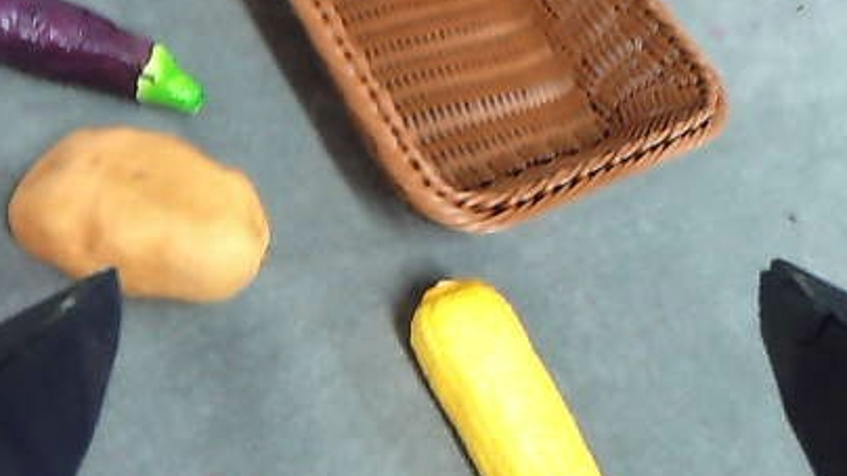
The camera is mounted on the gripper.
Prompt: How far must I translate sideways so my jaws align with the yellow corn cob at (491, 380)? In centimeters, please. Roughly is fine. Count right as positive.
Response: 2

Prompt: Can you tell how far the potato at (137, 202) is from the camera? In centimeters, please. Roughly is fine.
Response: 34

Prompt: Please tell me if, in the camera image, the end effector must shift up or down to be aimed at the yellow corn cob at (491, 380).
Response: down

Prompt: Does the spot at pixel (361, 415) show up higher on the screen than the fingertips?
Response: no

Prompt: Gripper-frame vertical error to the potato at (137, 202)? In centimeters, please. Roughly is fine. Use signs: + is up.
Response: -8

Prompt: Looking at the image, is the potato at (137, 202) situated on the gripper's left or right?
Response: left

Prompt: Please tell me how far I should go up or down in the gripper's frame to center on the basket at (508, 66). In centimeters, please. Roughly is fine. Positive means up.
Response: -9

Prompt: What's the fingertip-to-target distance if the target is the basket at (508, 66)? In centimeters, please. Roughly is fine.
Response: 40

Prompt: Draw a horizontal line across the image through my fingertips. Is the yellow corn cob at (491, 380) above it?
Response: no

